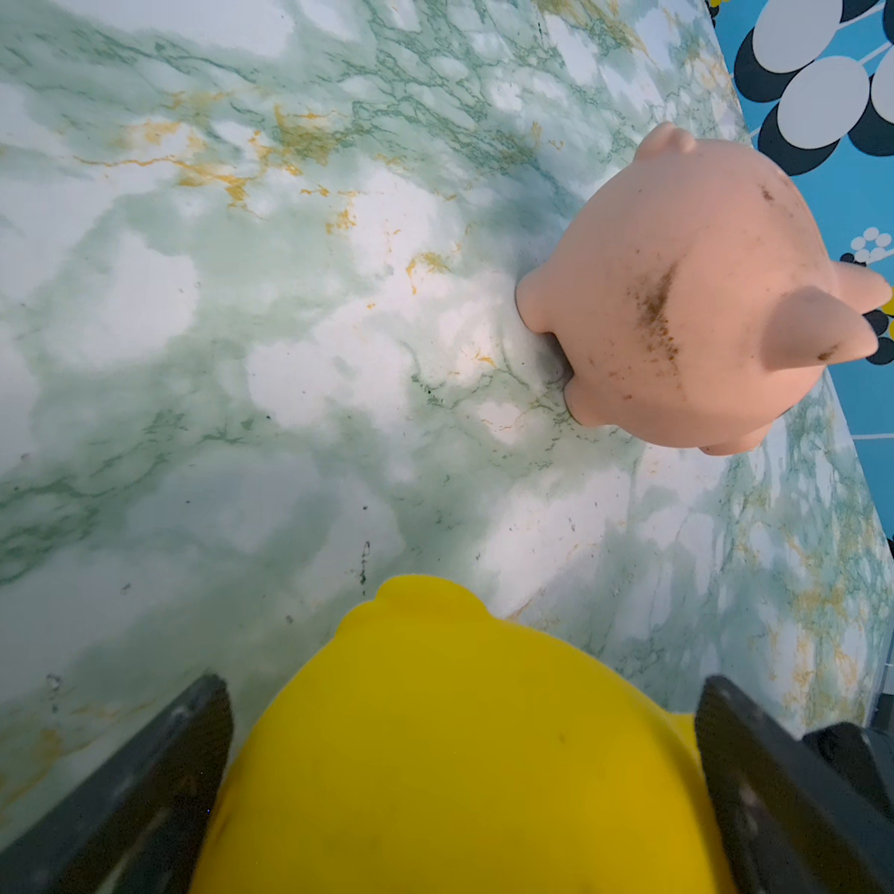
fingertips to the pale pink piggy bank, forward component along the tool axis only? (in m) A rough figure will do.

0.11 metres

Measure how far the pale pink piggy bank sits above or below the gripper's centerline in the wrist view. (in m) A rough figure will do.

up by 0.05 metres

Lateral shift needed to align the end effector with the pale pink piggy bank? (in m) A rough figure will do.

right by 0.08 metres

